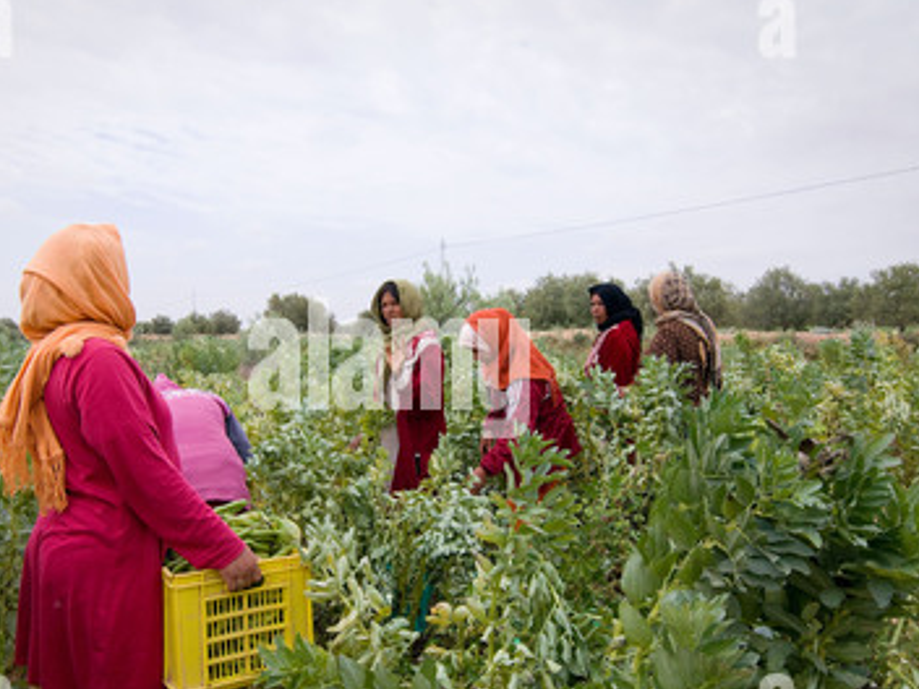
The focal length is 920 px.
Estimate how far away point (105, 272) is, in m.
2.200
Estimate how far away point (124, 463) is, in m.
2.028
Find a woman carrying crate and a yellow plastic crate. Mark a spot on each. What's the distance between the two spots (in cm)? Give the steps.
Woman carrying crate: at (100, 502), depth ≈ 209.9 cm
Yellow plastic crate: at (231, 625), depth ≈ 212.5 cm
Offset across the image ≈ 41.0 cm
Depth offset = 212.5 − 209.9 = 2.6 cm
Distance = √(offset across the image² + depth offset²) = √(41.0² + 2.6²) = 41.1 cm
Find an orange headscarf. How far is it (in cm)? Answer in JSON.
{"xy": [56, 332], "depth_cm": 213.9}
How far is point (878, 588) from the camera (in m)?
1.690
